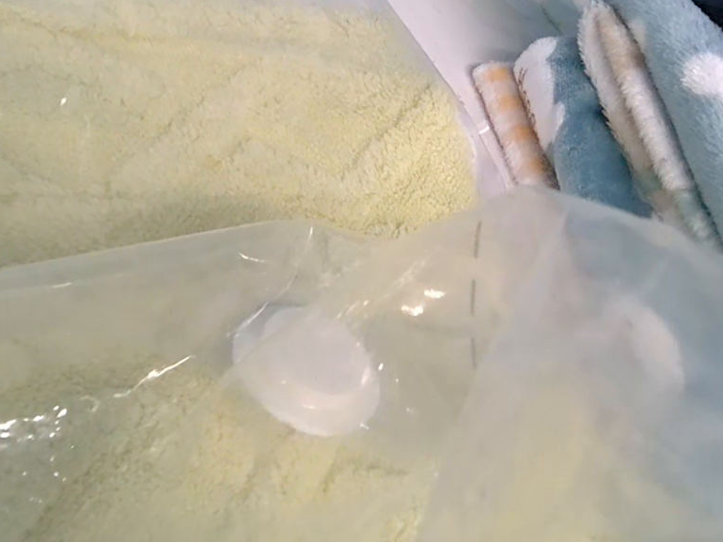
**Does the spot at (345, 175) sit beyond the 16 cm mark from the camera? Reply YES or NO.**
YES.

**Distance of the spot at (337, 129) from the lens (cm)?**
Approximately 25.5 cm.

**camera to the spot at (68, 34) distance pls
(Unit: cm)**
Depth: 22.0 cm.

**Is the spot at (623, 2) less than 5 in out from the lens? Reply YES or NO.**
NO.

